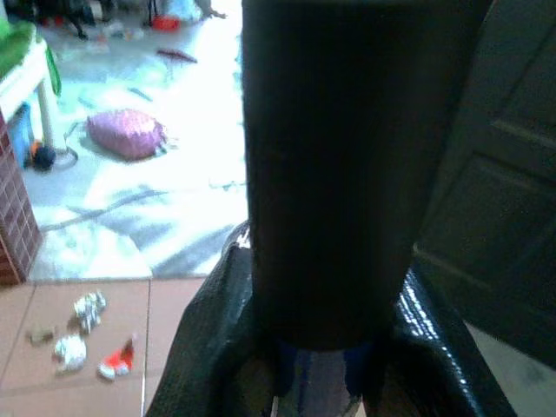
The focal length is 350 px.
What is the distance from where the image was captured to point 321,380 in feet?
0.213

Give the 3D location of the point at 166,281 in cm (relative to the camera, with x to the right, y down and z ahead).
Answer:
(-31.6, 22.3, 98.4)

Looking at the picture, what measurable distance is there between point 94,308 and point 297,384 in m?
0.942

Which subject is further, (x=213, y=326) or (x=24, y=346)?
(x=24, y=346)

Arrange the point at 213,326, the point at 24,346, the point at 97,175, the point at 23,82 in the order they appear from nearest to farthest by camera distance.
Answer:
the point at 213,326 < the point at 24,346 < the point at 23,82 < the point at 97,175

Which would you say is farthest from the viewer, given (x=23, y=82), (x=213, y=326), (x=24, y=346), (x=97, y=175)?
(x=97, y=175)

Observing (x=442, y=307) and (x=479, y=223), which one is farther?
(x=479, y=223)

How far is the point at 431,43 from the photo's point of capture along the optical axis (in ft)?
0.146

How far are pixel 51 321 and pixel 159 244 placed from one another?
0.341 metres

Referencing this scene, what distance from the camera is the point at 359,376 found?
0.067m

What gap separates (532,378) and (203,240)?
1.010m

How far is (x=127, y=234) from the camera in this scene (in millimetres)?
1087

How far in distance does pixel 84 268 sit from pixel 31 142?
62.0 centimetres

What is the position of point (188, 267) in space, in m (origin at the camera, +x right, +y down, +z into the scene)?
(-0.267, 0.191, 1.039)

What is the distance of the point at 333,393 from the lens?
68 mm

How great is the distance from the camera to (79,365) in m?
0.767

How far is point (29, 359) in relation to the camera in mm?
759

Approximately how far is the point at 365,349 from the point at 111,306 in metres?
0.971

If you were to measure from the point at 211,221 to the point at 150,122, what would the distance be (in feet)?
1.695

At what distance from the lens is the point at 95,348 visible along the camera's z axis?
0.805 m

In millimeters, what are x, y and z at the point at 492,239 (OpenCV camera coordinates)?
(550, 96, 910)

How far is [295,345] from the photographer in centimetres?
6.0

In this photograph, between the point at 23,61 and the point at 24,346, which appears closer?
the point at 24,346
